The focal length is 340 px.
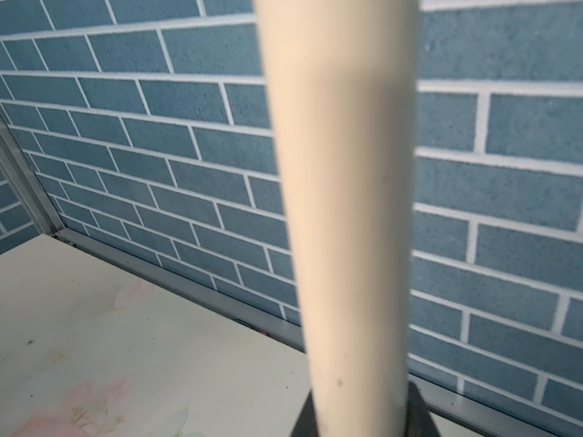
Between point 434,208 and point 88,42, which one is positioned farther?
point 88,42

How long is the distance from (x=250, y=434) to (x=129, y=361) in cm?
17.6

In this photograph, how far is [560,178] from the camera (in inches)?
6.75

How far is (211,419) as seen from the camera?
348 mm

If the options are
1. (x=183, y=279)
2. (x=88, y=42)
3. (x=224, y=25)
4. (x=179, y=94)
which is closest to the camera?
(x=224, y=25)

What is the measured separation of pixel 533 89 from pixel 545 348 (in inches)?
6.84

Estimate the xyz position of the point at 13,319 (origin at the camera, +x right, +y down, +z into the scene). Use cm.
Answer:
(-35.2, 12.1, 53.7)

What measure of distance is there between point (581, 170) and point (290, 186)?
7.73 inches

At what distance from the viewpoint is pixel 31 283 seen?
0.600 metres

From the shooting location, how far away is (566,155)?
16.4cm

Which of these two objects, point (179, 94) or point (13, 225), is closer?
point (179, 94)

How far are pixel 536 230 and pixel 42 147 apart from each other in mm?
707

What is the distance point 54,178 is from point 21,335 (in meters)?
0.271

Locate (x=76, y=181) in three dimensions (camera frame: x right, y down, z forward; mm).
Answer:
(-335, -59, 630)

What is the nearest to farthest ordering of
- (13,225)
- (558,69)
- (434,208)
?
(558,69)
(434,208)
(13,225)

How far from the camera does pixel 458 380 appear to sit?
11.97 inches

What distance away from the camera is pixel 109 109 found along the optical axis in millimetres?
465

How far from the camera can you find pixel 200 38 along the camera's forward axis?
0.314 meters

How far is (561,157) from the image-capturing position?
166 millimetres

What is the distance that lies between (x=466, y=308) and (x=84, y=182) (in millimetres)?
591

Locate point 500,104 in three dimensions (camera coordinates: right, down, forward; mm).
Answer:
(120, -61, 176)

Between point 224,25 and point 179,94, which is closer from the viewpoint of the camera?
point 224,25

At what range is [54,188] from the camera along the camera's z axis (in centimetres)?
70.0
